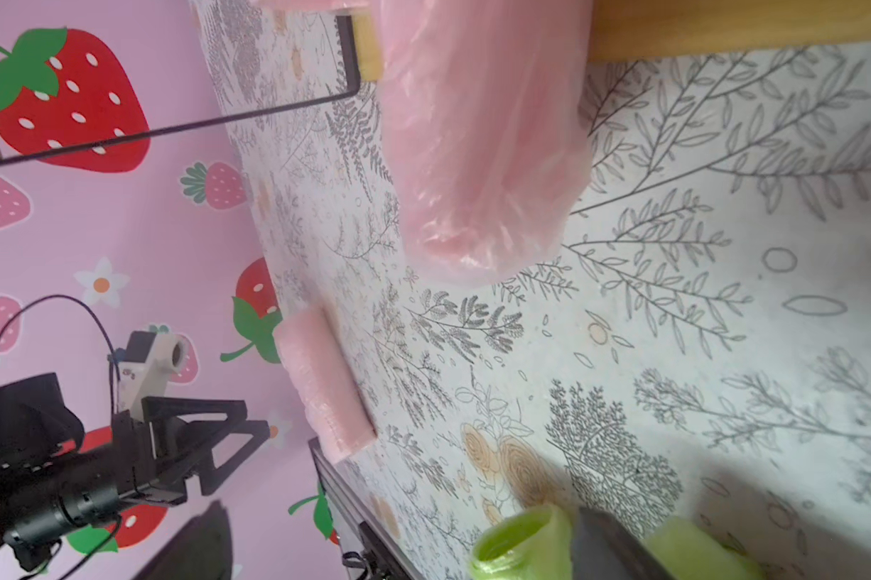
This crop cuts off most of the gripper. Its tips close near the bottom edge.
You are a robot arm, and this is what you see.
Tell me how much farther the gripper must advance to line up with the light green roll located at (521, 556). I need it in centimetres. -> 6.1 centimetres
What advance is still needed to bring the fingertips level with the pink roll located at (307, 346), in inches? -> 12.0 inches
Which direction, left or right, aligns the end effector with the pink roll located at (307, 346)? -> left
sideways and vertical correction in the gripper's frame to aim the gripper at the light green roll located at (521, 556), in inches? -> right by 1.9 inches, down by 3.5 inches
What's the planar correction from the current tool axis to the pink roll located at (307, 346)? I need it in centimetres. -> left by 8.5 centimetres, down by 16.5 centimetres
